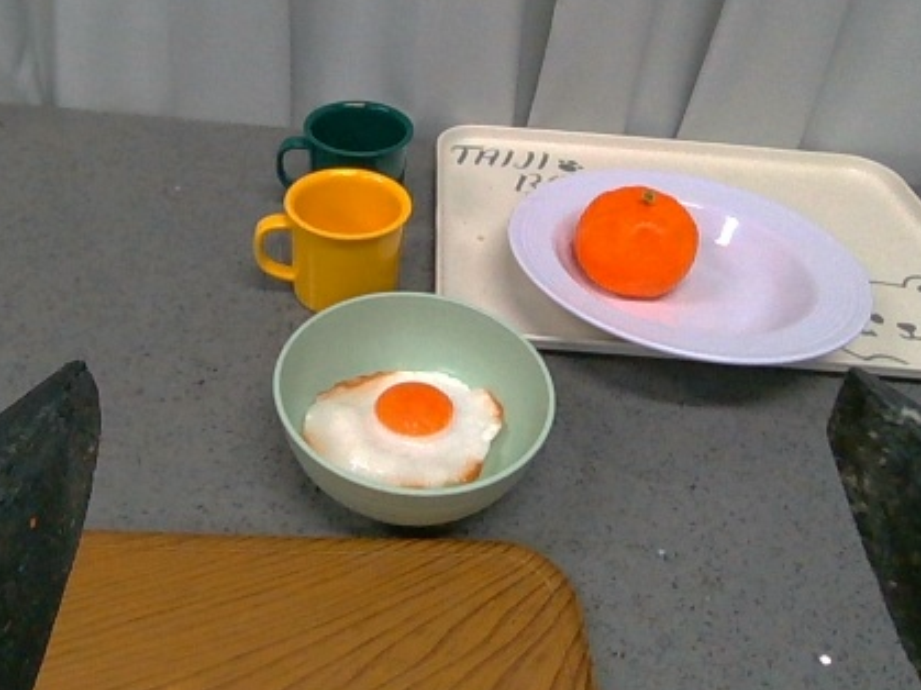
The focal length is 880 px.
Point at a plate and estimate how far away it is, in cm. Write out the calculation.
Position in the image: (777, 293)
Opposite edges: (512, 212), (865, 321)
Apparent size = √((865 − 512)² + (321 − 212)²) = 369 px
Physical size ≈ 22.7 cm
Depth = focal length × physical size ÷ apparent size = 880 × 22.7 ÷ 369 = 54.1 cm
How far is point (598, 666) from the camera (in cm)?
36.3
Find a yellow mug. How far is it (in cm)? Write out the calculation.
Position in the image: (346, 216)
Opposite edges: (258, 224), (398, 250)
Apparent size = √((398 − 258)² + (250 − 224)²) = 142 px
Physical size ≈ 8.6 cm
Depth = focal length × physical size ÷ apparent size = 880 × 8.6 ÷ 142 = 53.3 cm
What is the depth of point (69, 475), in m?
0.09
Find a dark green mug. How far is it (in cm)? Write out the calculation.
Position in the image: (365, 135)
Opposite edges: (280, 145), (412, 138)
Apparent size = √((412 − 280)² + (145 − 138)²) = 132 px
Physical size ≈ 9.2 cm
Depth = focal length × physical size ÷ apparent size = 880 × 9.2 ÷ 132 = 61.3 cm
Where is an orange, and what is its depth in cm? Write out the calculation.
Position in the image: (634, 238)
Opposite edges: (574, 242), (697, 242)
Apparent size = 697 − 574 = 123 px
Physical size ≈ 7.5 cm
Depth = focal length × physical size ÷ apparent size = 880 × 7.5 ÷ 123 = 53.7 cm
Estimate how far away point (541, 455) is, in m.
0.46
